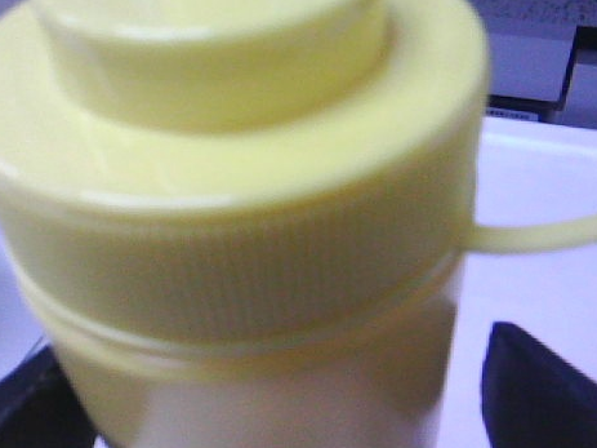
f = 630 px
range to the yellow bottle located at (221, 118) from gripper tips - 2.8 inches
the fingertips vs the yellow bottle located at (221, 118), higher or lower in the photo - lower
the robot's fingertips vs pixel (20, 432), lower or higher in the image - higher
